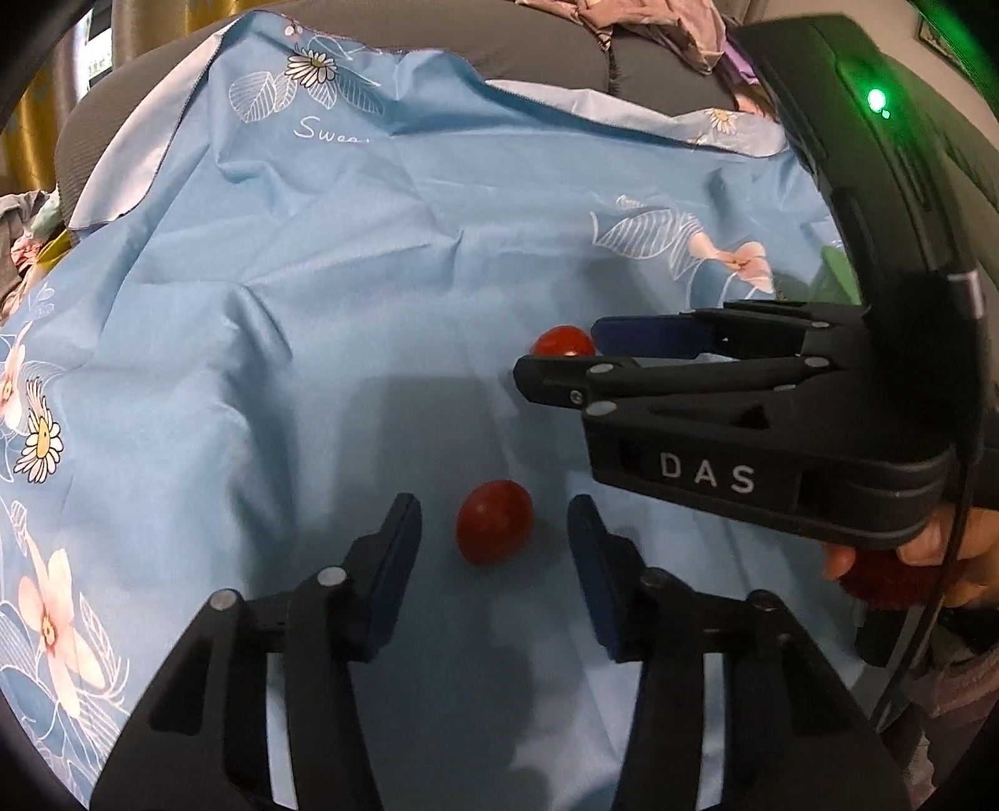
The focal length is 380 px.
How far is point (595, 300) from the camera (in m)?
0.20
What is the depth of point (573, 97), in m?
0.36
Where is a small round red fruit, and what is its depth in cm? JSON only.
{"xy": [494, 524], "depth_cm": 11.7}
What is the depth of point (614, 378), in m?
0.10
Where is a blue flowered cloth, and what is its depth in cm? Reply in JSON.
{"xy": [328, 260], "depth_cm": 15.7}
